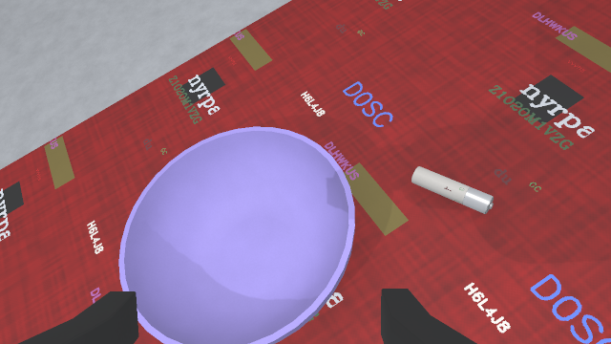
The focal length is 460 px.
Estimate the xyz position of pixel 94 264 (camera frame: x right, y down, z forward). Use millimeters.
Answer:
(-135, 59, 293)

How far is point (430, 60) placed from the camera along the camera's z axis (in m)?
0.318

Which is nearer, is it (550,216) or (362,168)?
(550,216)

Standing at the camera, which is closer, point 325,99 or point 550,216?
point 550,216

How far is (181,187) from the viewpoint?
27.5cm

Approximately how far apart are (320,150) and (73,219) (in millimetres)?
188

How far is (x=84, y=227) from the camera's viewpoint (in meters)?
0.311

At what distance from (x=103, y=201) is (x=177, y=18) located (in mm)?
1500

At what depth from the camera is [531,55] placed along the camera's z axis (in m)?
0.300

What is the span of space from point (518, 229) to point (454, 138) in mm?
68

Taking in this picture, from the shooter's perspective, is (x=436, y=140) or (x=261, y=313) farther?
(x=436, y=140)

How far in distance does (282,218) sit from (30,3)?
2.210 meters

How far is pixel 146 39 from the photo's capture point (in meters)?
1.640

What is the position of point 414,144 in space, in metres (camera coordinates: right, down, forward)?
(0.068, -0.017, 0.284)

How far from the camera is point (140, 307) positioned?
0.225m

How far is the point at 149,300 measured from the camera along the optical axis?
0.236 metres

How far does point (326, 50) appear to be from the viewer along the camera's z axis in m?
0.348
